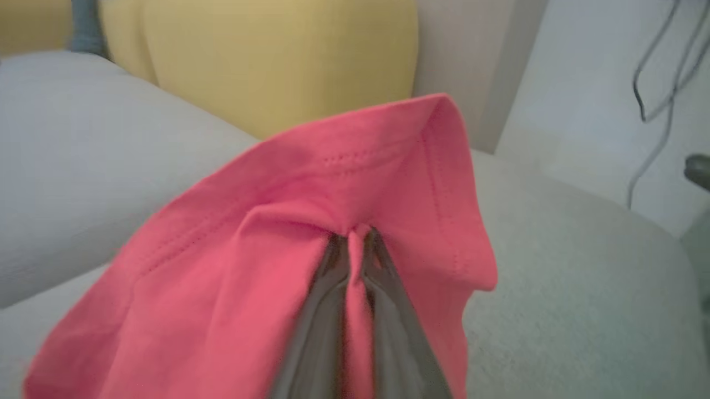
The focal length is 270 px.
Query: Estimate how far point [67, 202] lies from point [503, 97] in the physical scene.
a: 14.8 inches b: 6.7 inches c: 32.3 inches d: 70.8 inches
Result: c
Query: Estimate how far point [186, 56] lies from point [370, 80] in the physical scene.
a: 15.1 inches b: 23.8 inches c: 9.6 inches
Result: b
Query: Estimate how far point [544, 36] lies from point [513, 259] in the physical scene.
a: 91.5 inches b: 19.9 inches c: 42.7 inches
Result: b
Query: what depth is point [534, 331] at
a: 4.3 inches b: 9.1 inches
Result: b
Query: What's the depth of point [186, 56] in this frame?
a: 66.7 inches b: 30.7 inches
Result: b
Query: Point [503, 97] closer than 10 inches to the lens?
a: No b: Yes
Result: a
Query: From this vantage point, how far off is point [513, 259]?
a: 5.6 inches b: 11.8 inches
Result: b
